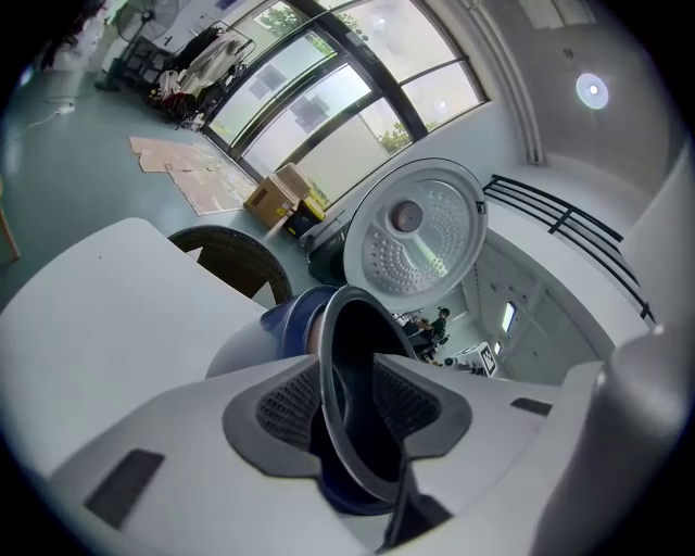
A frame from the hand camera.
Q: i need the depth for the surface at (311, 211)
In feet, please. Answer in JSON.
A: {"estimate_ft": 8.1}
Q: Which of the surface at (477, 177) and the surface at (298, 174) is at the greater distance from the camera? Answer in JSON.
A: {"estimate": "surface at (477, 177)"}
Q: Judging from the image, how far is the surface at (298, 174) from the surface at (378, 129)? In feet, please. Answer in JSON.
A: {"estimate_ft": 5.6}
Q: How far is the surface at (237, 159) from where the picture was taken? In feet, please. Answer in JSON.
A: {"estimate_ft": 7.6}
